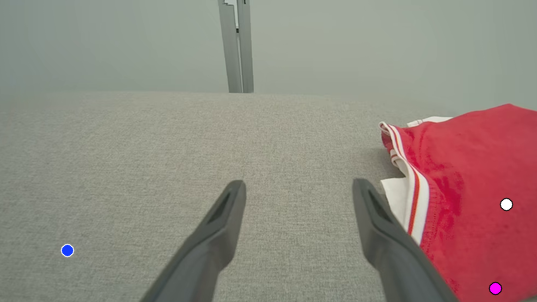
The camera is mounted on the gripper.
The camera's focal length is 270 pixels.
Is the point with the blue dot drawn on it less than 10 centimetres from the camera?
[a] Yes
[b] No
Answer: b
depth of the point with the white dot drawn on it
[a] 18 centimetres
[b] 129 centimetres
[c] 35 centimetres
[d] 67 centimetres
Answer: a
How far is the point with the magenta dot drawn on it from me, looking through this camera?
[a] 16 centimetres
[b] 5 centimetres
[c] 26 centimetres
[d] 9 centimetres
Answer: a
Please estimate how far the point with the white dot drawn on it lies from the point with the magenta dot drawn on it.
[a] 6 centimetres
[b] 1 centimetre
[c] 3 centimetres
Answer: a
